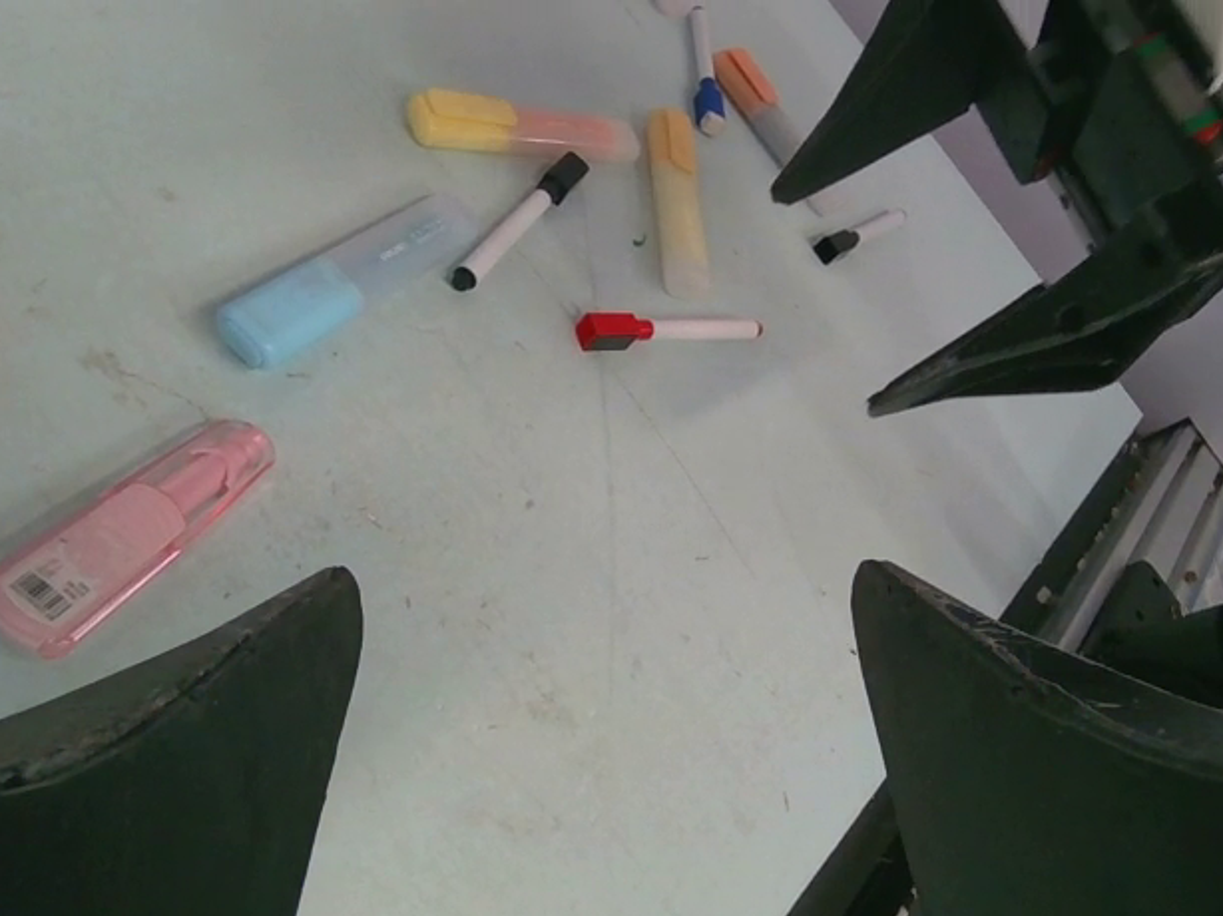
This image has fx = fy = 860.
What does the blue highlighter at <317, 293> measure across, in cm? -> About 2.5 centimetres
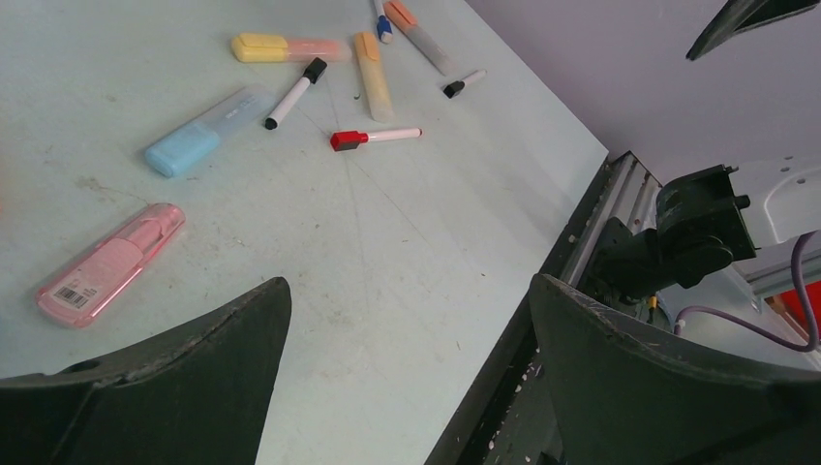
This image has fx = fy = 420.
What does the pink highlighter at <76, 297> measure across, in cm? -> About 2.6 centimetres
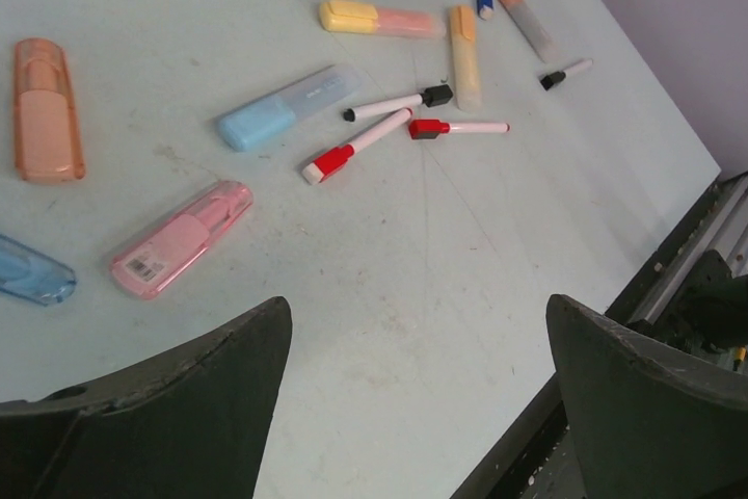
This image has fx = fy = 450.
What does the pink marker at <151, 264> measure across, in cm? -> About 2.5 centimetres
